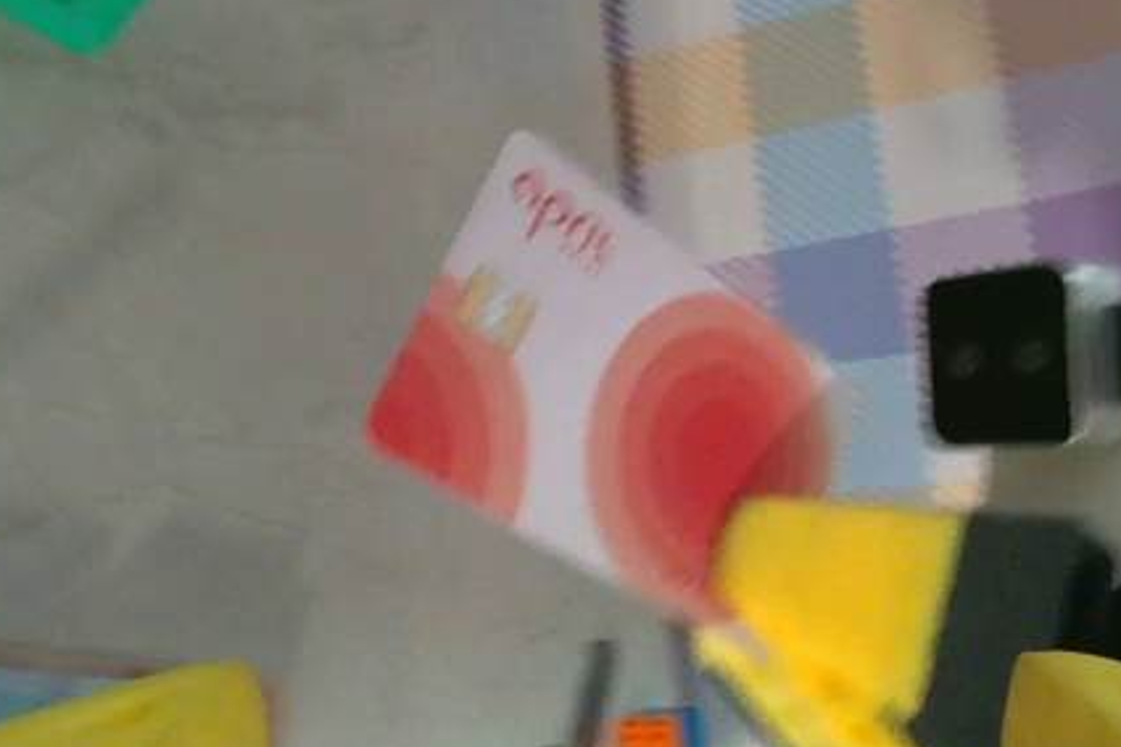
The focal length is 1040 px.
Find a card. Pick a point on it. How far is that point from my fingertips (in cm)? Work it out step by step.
Where the fingertips would meet: pixel (634, 712), depth ≈ 9.3 cm
Card: pixel (584, 384), depth ≈ 15.8 cm
Forward = object depth - fingertip depth = 15.8 - 9.3 = 6.5 cm
Right of the fingertips ≈ -0.7 cm
Down from the fingertips ≈ -2.5 cm
Straight-line distance = sqrt(forward^2 + right^2 + down^2) = sqrt(6.5^2 + (-0.7)^2 + (-2.5)^2) = 7.0 cm
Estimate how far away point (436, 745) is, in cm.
39.7
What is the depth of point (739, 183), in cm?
76.7
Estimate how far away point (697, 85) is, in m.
0.793
